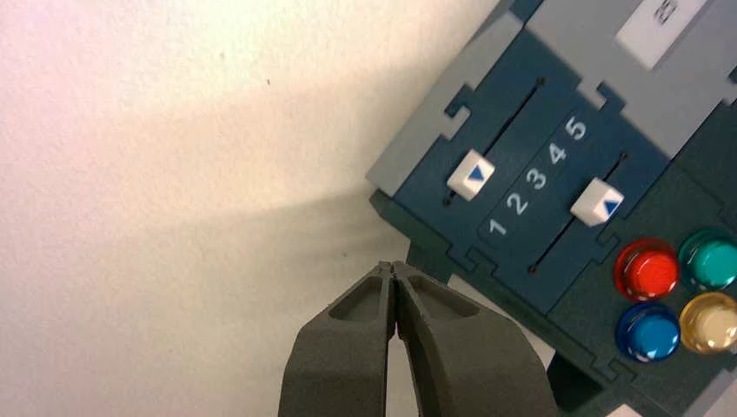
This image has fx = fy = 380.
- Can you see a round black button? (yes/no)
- No.
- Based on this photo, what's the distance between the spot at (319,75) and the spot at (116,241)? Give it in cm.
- Roughly 18cm.
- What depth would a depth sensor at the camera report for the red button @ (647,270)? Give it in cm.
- Roughly 18cm.
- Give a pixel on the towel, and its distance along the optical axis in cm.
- I can't find the towel in this picture.
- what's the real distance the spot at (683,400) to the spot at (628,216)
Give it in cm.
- Roughly 11cm.
